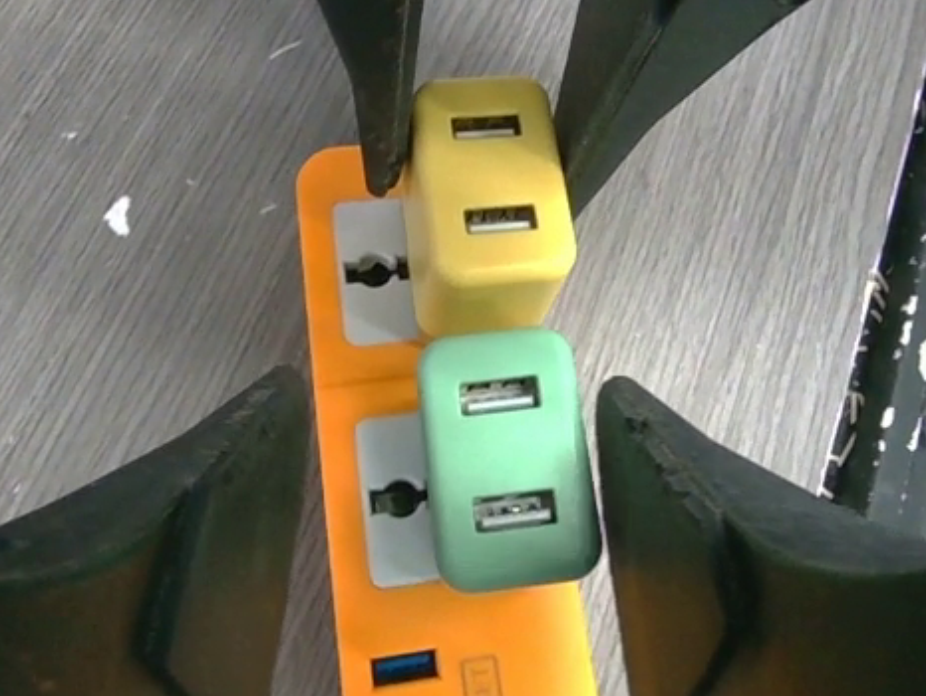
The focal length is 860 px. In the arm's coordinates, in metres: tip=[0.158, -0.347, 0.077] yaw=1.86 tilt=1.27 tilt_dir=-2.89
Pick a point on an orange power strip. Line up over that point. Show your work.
Orange power strip: at (467, 665)
Where the gripper would land: (450, 390)
Error right in the picture ≈ 0.006 m
Error up in the picture ≈ -0.044 m
Picture right, in the arm's axes = (cos(yaw), sin(yaw)) = (cos(1.86), sin(1.86)) = (-0.285, 0.958)
Picture up, in the arm's axes = (-sin(yaw), cos(yaw)) = (-0.958, -0.285)
Move = error right * picture right + error up * picture up = 0.006 * (-0.285, 0.958) + (-0.044) * (-0.958, -0.285) = (0.040, 0.018) m
New position = tip + move = (0.158, -0.347) + (0.040, 0.018) = (0.198, -0.329) m
Distance to move = sqrt(0.040^2 + 0.018^2) = 0.044 m
Lined up before moving (within 0.02 m)? 0.044 >= 0.02, so no
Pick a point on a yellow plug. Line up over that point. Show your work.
Yellow plug: at (491, 231)
Where the gripper would land: (450, 390)
Error right in the picture ≈ 0.006 m
Error up in the picture ≈ 0.024 m
Picture right, in the arm's axes = (cos(yaw), sin(yaw)) = (cos(1.86), sin(1.86)) = (-0.285, 0.958)
Picture up, in the arm's axes = (-sin(yaw), cos(yaw)) = (-0.958, -0.285)
Move = error right * picture right + error up * picture up = 0.006 * (-0.285, 0.958) + 0.024 * (-0.958, -0.285) = (-0.025, -0.001) m
New position = tip + move = (0.158, -0.347) + (-0.025, -0.001) = (0.133, -0.348) m
Distance to move = sqrt((-0.025)^2 + (-0.001)^2) = 0.025 m
Lined up before moving (within 0.02 m)? 0.025 >= 0.02, so no
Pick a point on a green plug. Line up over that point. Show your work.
Green plug: at (515, 516)
Where the gripper would land: (450, 390)
Error right in the picture ≈ 0.009 m
Error up in the picture ≈ -0.023 m
Picture right, in the arm's axes = (cos(yaw), sin(yaw)) = (cos(1.86), sin(1.86)) = (-0.285, 0.958)
Picture up, in the arm's axes = (-sin(yaw), cos(yaw)) = (-0.958, -0.285)
Move = error right * picture right + error up * picture up = 0.009 * (-0.285, 0.958) + (-0.023) * (-0.958, -0.285) = (0.019, 0.015) m
New position = tip + move = (0.158, -0.347) + (0.019, 0.015) = (0.177, -0.332) m
Distance to move = sqrt(0.019^2 + 0.015^2) = 0.024 m
Lined up before moving (within 0.02 m)? 0.024 >= 0.02, so no
